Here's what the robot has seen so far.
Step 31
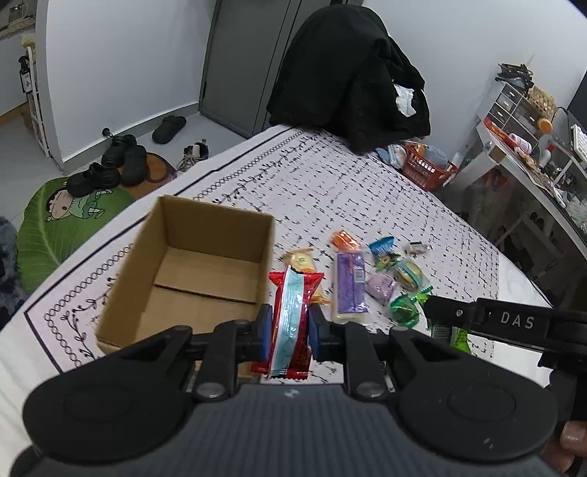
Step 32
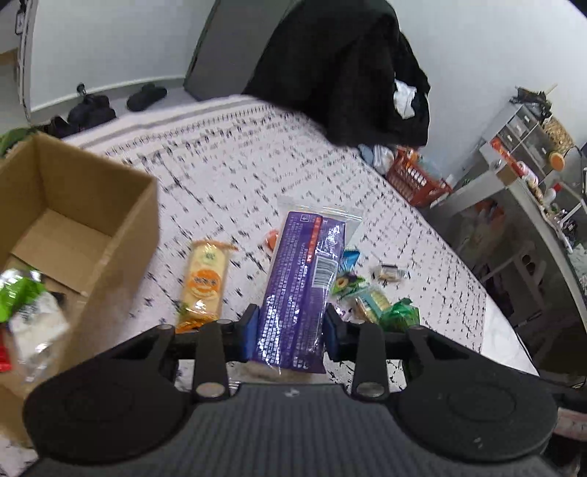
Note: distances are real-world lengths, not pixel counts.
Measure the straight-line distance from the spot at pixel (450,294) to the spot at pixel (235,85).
1274 millimeters
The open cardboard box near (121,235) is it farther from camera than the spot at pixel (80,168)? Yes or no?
no
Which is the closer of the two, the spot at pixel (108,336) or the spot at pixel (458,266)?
the spot at pixel (108,336)
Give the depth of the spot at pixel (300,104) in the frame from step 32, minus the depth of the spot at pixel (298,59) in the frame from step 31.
-93 millimeters
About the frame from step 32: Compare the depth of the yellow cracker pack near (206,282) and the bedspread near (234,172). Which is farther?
the bedspread
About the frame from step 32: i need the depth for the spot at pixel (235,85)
1160 millimeters
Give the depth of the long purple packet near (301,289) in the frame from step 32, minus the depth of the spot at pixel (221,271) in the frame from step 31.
-220 millimeters
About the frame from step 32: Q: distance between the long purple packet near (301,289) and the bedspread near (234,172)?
257 millimeters
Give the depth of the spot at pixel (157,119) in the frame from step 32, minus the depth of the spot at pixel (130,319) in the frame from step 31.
92 millimeters
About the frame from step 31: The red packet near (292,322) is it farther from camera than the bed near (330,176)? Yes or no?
no
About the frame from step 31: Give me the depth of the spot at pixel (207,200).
445 millimeters
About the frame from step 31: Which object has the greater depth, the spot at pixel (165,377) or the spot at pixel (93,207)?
the spot at pixel (93,207)
